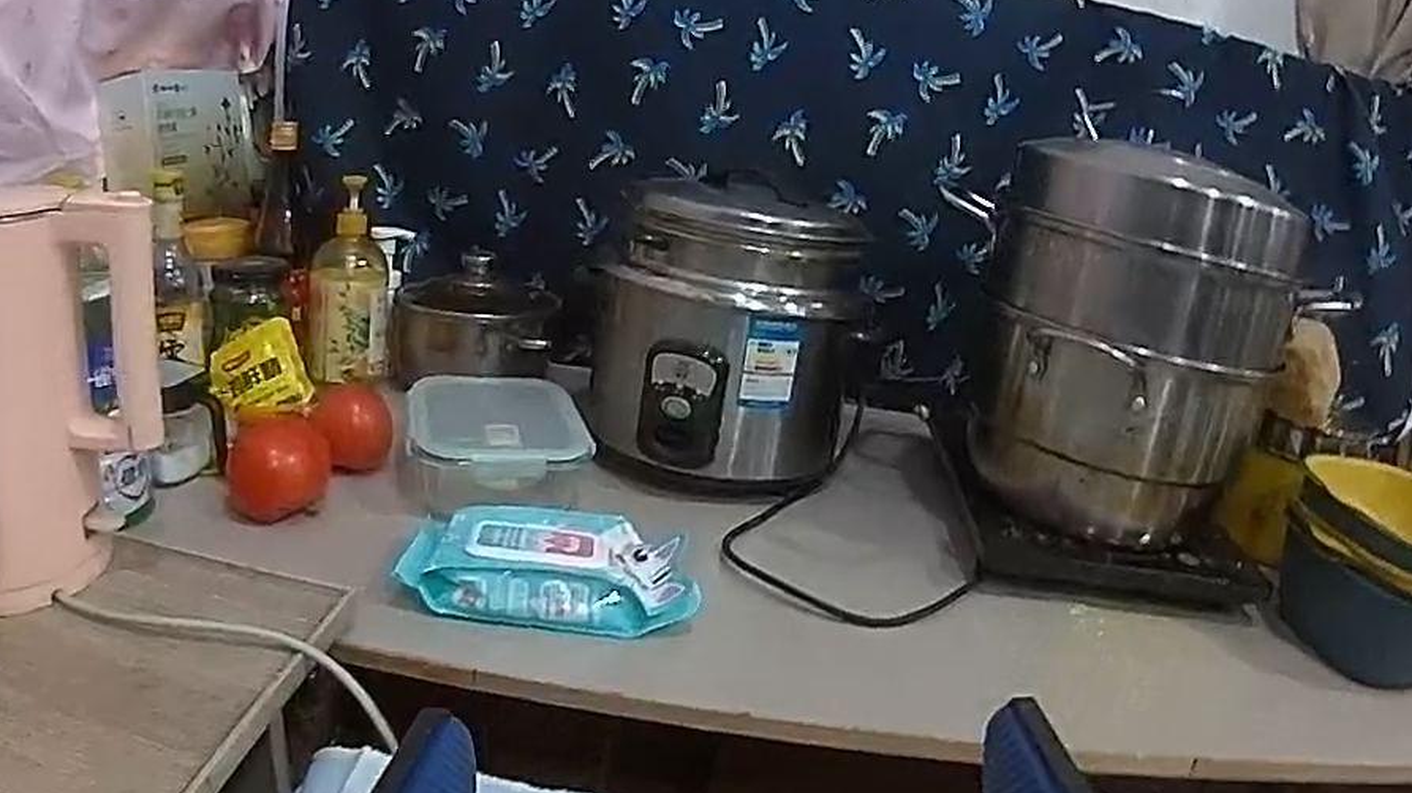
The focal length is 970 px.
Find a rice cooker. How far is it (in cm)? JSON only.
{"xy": [739, 337], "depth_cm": 81.6}
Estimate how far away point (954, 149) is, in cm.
102.4
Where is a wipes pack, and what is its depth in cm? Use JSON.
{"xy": [549, 566], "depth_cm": 63.2}
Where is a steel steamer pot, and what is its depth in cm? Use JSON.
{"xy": [1142, 368], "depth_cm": 71.4}
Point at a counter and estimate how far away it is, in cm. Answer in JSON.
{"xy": [881, 668], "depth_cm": 64.9}
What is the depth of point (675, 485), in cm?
87.4
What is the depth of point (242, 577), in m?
0.575
